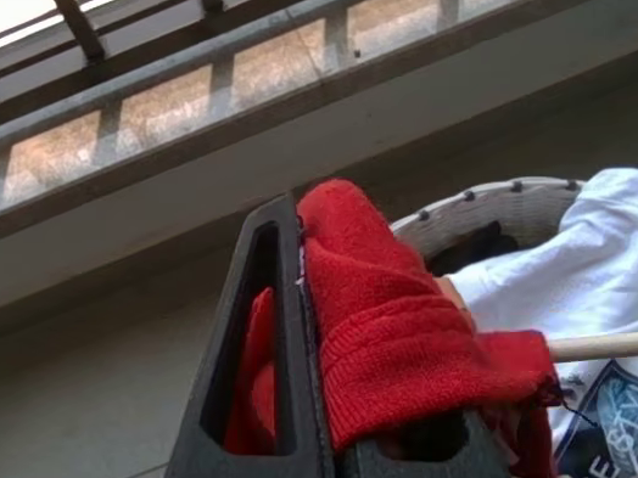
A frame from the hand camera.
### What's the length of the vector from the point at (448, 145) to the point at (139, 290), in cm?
44.3 centimetres

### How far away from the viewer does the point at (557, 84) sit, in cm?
101.2 centimetres

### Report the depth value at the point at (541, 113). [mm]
1057 millimetres

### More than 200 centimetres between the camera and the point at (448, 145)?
nope

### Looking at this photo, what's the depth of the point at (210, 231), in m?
0.992 metres

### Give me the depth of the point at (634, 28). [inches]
38.0 inches

